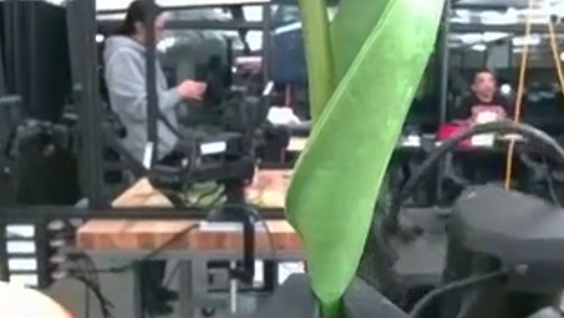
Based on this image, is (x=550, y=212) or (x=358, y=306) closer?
(x=358, y=306)

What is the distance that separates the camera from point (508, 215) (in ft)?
0.883

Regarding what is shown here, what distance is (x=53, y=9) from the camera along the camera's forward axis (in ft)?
11.752

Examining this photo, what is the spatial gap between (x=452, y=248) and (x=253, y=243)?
1.087 metres

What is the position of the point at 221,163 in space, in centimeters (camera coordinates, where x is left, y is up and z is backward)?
(14.5, -1.3, -140.9)

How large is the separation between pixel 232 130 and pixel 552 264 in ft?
4.198

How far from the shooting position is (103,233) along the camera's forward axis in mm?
1352

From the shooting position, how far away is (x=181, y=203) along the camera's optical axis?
1.490 metres

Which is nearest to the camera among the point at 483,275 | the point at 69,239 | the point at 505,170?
the point at 483,275

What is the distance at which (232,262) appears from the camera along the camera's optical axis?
1.378 metres

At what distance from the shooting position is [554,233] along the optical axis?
253mm

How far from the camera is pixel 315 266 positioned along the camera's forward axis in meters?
0.096

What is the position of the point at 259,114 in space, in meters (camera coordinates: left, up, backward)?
(0.062, 0.117, -1.606)

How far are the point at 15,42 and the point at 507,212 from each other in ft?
11.829

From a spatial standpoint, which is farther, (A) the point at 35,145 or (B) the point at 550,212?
(A) the point at 35,145

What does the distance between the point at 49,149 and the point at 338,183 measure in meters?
1.717

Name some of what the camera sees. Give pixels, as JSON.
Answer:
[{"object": "long leaf", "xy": [384, 102]}]

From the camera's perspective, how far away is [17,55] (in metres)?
3.404
